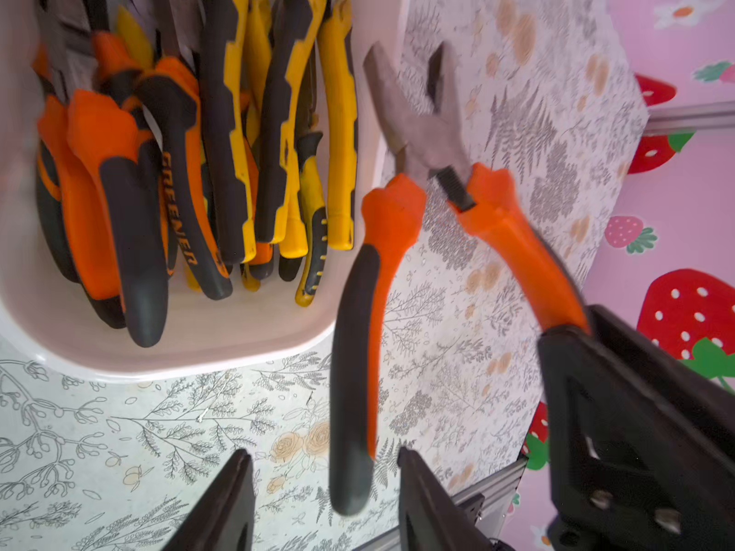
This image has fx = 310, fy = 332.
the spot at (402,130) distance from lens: 119 mm
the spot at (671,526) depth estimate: 114 mm
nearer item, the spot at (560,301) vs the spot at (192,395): The spot at (560,301)
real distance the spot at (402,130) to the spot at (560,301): 91 mm
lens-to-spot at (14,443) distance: 146 mm
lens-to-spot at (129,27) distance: 130 mm
